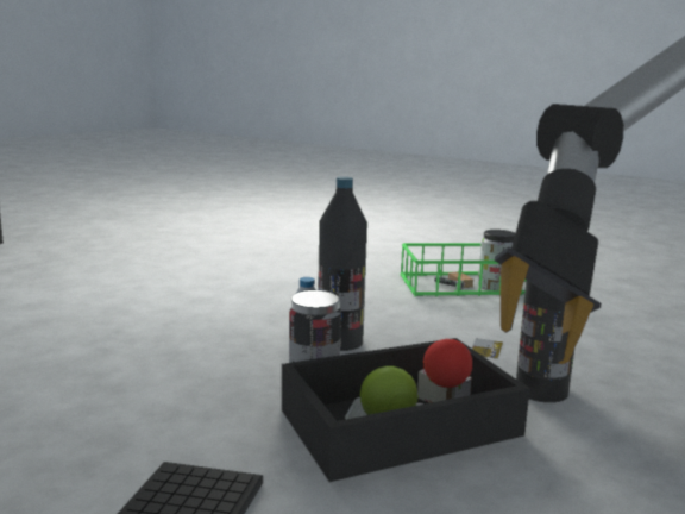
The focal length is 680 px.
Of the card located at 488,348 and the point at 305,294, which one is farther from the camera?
card located at 488,348
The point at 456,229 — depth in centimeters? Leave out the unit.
225
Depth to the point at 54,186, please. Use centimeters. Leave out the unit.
276
